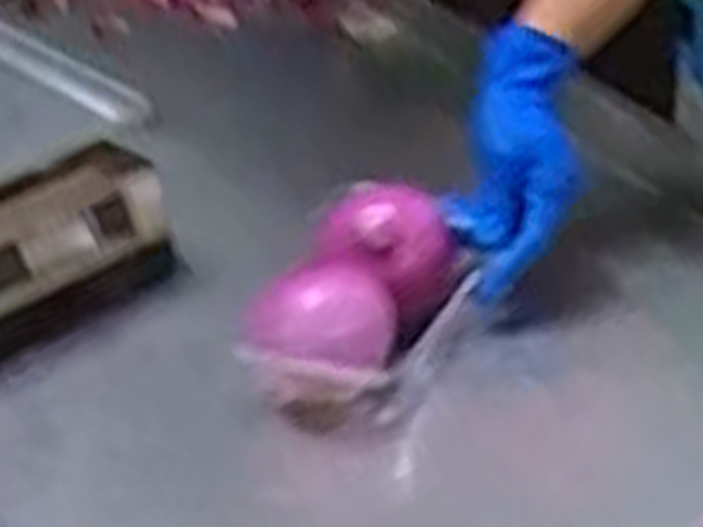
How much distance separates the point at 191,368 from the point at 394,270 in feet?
0.438

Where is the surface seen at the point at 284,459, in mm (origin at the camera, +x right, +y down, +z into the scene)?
(-38, 111, 1025)

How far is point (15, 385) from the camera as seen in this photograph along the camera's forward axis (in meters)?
1.100

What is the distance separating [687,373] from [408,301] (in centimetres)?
16.9

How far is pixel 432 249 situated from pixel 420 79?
15.82 inches

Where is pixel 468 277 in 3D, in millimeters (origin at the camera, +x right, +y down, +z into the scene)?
(67, 8, 1054)

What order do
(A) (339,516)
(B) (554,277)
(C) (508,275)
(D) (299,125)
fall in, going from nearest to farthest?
(A) (339,516)
(C) (508,275)
(B) (554,277)
(D) (299,125)

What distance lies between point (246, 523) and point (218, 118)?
0.523 meters

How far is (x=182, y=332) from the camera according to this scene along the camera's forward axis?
121.2 cm

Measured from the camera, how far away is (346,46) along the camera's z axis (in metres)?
1.500

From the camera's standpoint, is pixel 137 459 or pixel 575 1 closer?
pixel 137 459

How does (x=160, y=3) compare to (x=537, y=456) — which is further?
(x=160, y=3)

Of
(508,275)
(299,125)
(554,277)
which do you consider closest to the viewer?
(508,275)

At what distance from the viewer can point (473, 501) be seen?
1.002m

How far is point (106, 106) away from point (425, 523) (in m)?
0.345

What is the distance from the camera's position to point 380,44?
1.492 meters

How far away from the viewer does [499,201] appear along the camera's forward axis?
3.594 ft

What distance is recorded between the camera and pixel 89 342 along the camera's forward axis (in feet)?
3.720

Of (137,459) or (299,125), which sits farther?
(299,125)

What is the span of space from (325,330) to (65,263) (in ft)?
0.592

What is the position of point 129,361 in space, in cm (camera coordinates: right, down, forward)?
(-14.1, 6.2, 114.2)

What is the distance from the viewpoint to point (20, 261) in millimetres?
1095

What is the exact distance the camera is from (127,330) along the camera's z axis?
1153 millimetres
